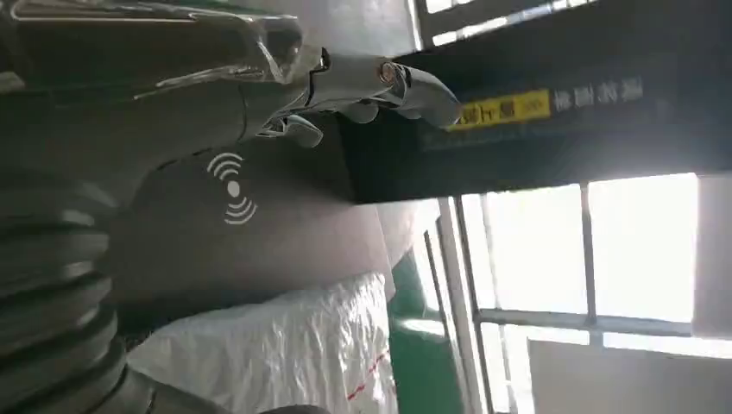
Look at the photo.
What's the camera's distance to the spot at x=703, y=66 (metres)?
0.262 m
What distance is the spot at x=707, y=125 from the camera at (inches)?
10.6 in
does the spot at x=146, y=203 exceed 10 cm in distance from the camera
yes
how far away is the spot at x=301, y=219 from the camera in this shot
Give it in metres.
0.352 m
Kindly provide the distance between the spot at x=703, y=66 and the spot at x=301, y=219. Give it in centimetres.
33.6 cm
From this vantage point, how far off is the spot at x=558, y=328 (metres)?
2.503 m
